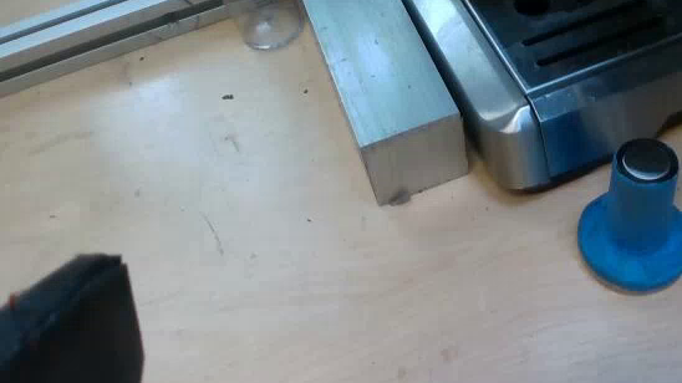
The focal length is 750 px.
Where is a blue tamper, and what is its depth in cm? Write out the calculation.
Pixel: (635, 235)
Edge pixels: (579, 228), (677, 209)
Size in the image = sqrt((677 - 579)^2 + (228 - 209)^2) = 100 px
Physical size: about 4.6 cm
Distance = focal length * physical size / size in the image = 750 * 4.6 / 100 = 34.5 cm
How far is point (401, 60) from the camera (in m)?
0.380
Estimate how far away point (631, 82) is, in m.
0.348
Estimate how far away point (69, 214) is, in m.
0.417
